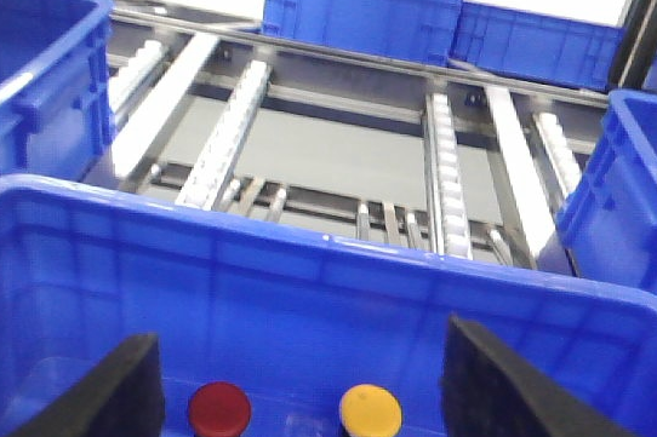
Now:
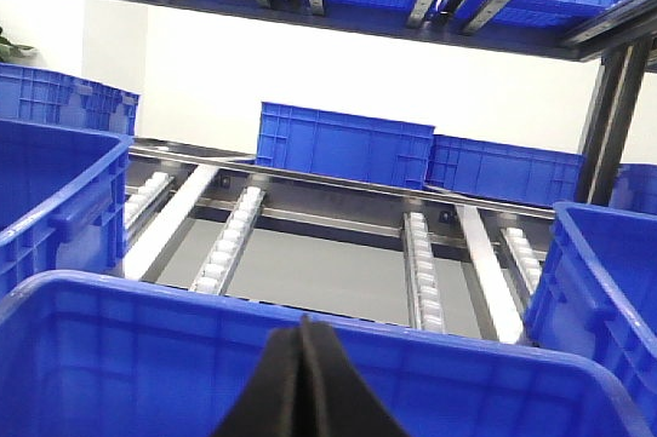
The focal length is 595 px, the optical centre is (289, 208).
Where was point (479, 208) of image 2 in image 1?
[511, 92]
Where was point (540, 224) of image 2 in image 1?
[576, 110]
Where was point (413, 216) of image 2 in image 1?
[437, 98]
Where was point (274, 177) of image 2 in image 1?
[282, 50]
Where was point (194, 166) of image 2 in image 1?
[191, 35]
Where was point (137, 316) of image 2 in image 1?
[117, 232]
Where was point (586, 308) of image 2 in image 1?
[643, 222]
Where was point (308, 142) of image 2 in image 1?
[321, 7]
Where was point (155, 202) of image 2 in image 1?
[149, 77]
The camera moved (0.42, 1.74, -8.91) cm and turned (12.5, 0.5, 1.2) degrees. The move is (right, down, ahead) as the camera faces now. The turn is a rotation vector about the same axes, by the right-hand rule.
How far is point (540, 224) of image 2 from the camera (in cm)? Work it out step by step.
Match in image 1: (576, 110)
Lens distortion: small
Corrected for the turn = (576, 110) rotated by (-12.5, -0.5, -1.2) degrees = (565, 235)
Shift in x = 565 − 540 = 25 px
Pixels from centre = 565 − 289 = 276 px
Depth = (focal length × move right − pixels from centre × move ahead) / shift = (595 × 0.42 − 276 × (-8.91)) / 25 = (249.9 − (-2459.16)) / 25 = 2709.06 / 25 = 108.4 cm
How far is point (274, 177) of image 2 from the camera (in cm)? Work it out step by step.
Match in image 1: (282, 50)
Lens distortion: small
Corrected for the turn = (282, 50) rotated by (-12.5, -0.5, -1.2) degrees = (275, 184)
Shift in y = 184 − 177 = 7 px, too small to triangulate
Estimated depth ≈ 112.5 cm
